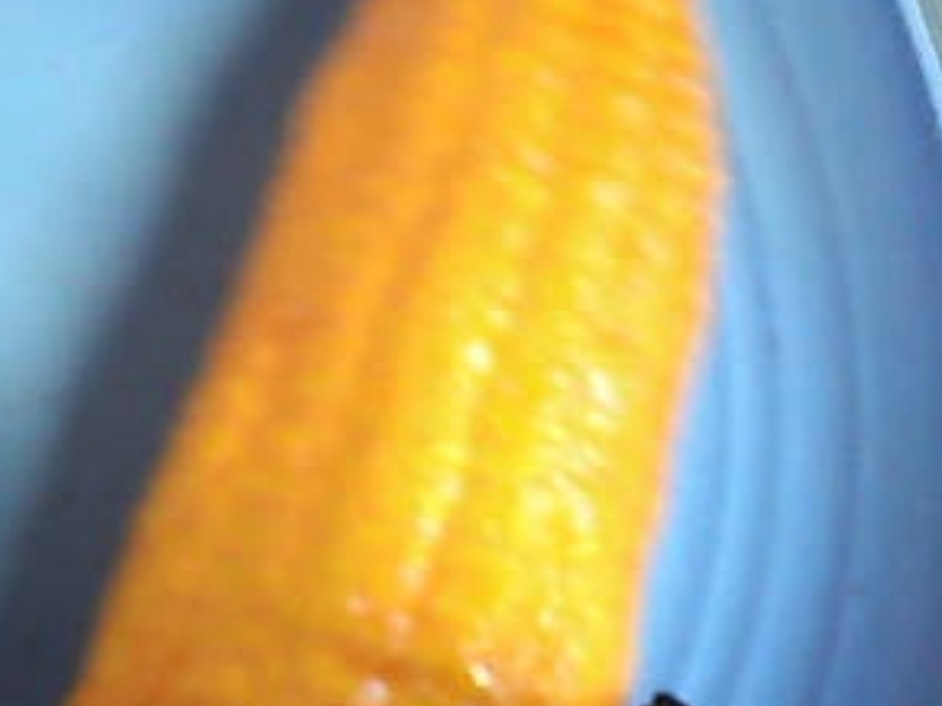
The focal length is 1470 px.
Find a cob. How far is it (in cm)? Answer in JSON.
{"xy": [393, 587], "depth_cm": 11.8}
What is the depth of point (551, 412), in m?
0.131
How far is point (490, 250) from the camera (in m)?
0.135
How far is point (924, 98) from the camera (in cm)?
22.0
